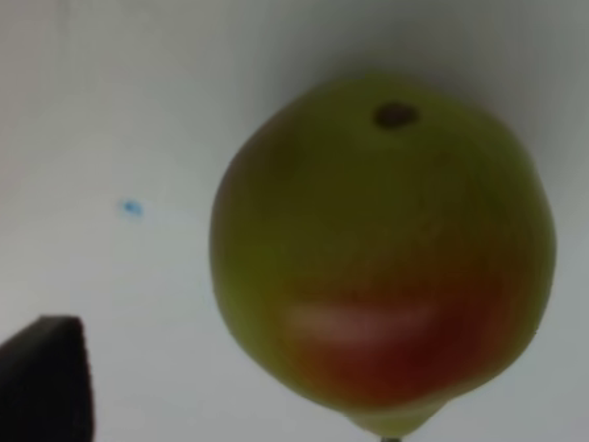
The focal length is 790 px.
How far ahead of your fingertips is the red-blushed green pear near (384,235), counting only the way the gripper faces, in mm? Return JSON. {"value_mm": 18}
